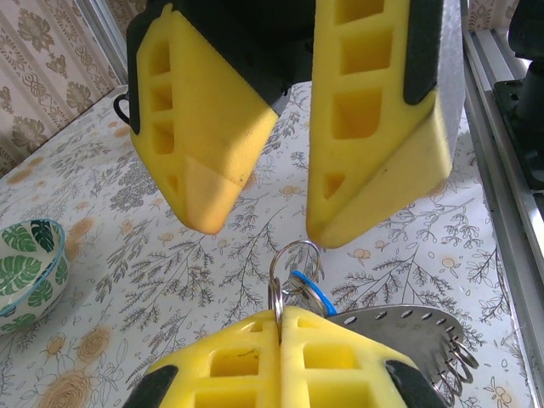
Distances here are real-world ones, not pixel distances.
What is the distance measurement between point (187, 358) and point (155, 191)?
385mm

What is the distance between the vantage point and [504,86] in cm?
41.0

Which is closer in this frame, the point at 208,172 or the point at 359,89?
the point at 359,89

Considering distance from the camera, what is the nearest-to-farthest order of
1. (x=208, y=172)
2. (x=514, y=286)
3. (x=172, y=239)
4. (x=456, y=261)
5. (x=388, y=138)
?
1. (x=388, y=138)
2. (x=208, y=172)
3. (x=514, y=286)
4. (x=456, y=261)
5. (x=172, y=239)

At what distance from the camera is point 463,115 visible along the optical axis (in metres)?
0.398

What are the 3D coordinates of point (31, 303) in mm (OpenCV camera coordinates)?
(-201, 82, 271)

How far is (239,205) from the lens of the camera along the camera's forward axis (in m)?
0.368

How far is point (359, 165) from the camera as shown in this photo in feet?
0.217

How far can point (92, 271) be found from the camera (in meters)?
0.341

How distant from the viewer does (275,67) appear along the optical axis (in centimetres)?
13.3

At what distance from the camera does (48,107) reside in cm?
64.3

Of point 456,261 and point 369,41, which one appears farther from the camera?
point 456,261

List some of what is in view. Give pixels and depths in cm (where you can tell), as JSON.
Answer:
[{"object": "patterned bowl", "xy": [25, 264], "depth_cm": 34.3}, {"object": "small split ring", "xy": [276, 296]}, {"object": "worktop", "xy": [171, 290], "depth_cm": 30.1}, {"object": "perforated metal strip", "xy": [408, 326]}]

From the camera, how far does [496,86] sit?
41.4cm

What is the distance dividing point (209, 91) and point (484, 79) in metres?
0.483

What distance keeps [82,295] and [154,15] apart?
0.306 meters

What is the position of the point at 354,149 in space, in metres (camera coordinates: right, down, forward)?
(0.016, -0.011, 0.067)

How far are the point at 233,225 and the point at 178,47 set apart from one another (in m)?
0.262
